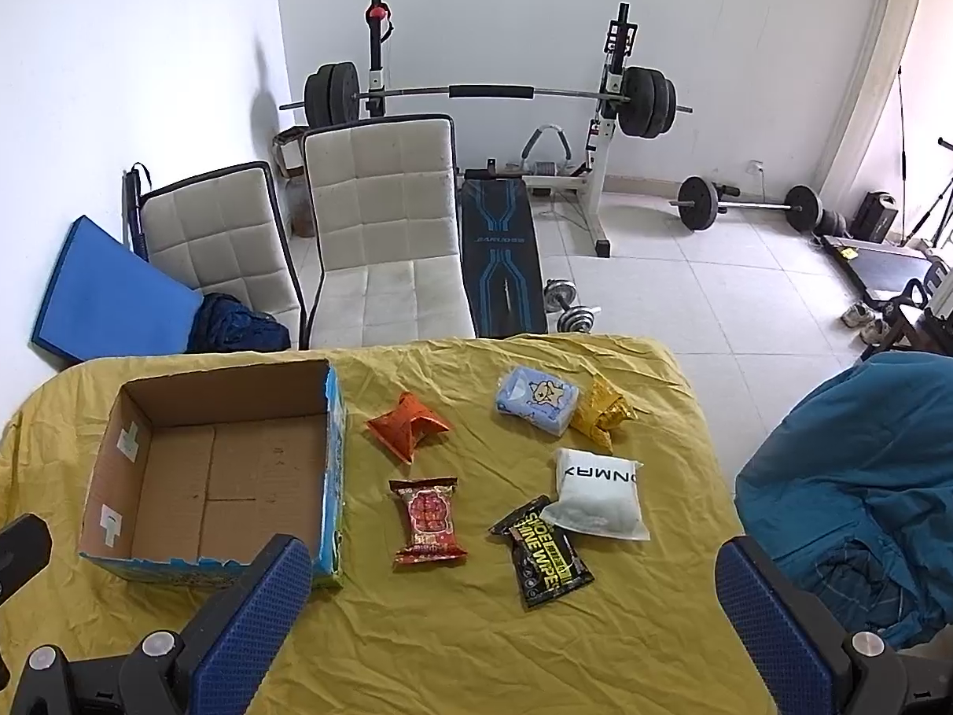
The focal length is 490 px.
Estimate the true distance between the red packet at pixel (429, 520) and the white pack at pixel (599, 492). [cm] approx. 20.5 centimetres
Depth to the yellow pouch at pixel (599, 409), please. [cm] approx. 62.8 centimetres
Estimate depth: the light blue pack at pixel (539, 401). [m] approx. 0.645 metres
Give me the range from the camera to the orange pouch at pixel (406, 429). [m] approx. 0.611 metres
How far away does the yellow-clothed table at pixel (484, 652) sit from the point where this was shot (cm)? approx. 48.1 centimetres
